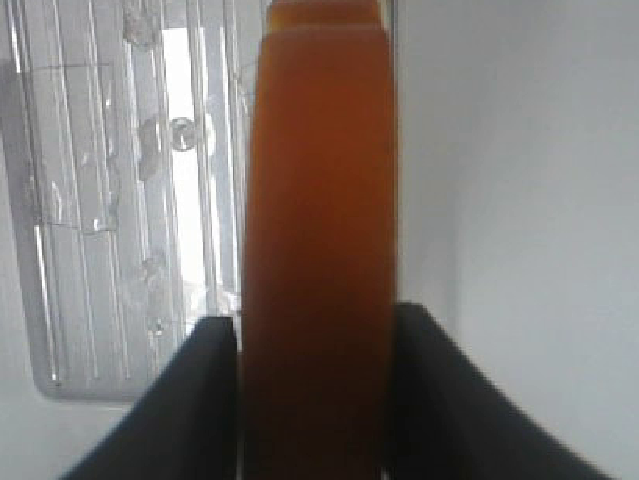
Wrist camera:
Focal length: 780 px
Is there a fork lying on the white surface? No, there is no fork on the white surface.
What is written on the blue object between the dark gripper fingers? The object between the gripper fingers is orange, not blue, and no writing can be seen on it.
Need depth of the spot at <319, 257> from the camera. Give it in inches. Format: JSON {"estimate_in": 3.7}
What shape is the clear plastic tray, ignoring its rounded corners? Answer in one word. Rectangular
